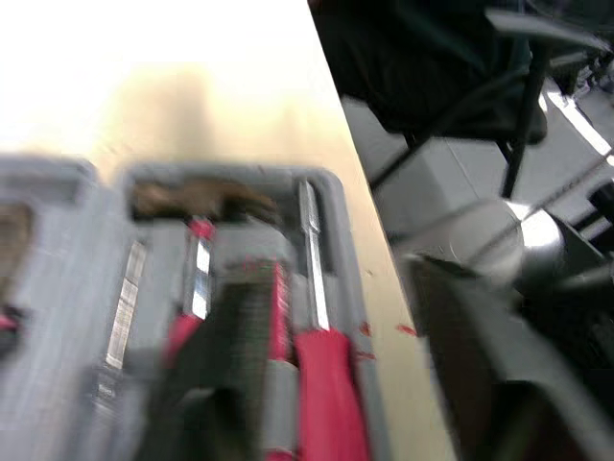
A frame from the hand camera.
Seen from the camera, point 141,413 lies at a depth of 13 centimetres.
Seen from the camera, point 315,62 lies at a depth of 32 centimetres.
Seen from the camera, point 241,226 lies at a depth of 19 centimetres.
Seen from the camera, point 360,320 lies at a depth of 16 centimetres.
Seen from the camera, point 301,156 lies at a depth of 25 centimetres.
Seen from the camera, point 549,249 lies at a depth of 30 centimetres.
